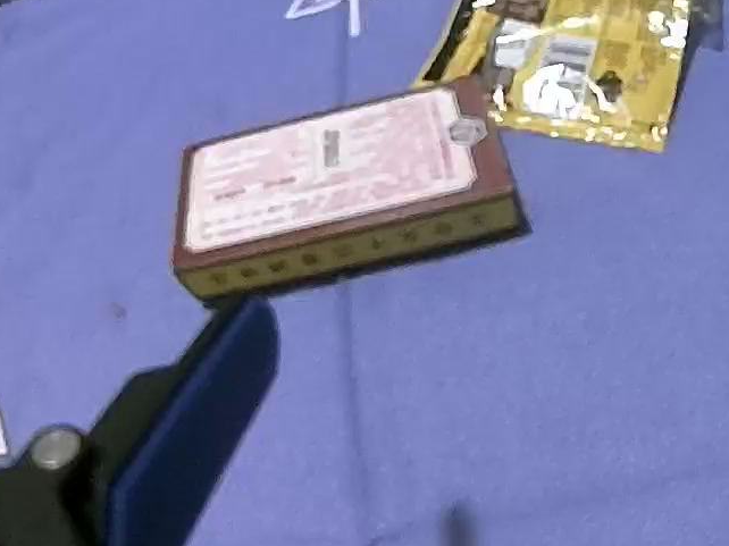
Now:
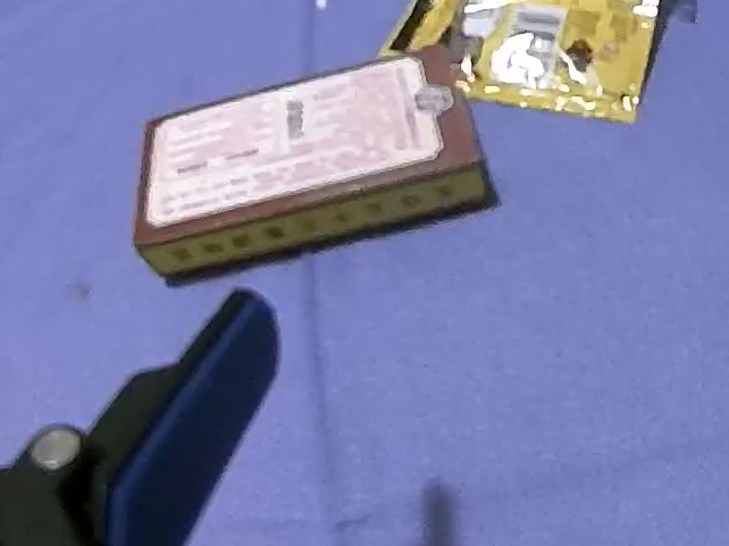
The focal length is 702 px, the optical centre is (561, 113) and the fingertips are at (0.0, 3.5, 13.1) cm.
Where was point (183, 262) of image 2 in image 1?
[220, 286]
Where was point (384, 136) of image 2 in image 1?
[418, 166]
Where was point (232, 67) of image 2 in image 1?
[266, 93]
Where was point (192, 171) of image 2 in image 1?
[229, 198]
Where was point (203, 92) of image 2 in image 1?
[239, 119]
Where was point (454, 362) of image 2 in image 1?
[486, 385]
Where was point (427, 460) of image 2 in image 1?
[458, 479]
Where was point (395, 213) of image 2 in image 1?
[429, 241]
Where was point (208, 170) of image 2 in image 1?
[245, 197]
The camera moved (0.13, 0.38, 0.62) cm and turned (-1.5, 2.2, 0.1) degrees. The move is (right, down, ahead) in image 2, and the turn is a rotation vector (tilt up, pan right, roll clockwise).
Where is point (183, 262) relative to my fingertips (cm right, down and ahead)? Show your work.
Match in image 1: (220, 286)
Lens distortion: too large to triangulate
Estimated depth ≈ 20.7 cm
Right of the camera ≈ -12.7 cm
Down from the camera ≈ 5.0 cm
From the fingertips = (right, down, depth) - fingertips = (-12.7, 5.0, 20.7) - (0.0, 3.5, 13.1) = (-12.7, 1.5, 7.6) cm
Between the fingers? no
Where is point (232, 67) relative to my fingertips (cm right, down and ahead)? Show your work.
Match in image 1: (266, 93)
Lens distortion: too large to triangulate
Estimated depth ≈ 28.7 cm
Right of the camera ≈ -14.6 cm
Down from the camera ≈ -2.0 cm
From the fingertips = (right, down, depth) - fingertips = (-14.6, -2.0, 28.7) - (0.0, 3.5, 13.1) = (-14.6, -5.5, 15.6) cm
Between the fingers? no
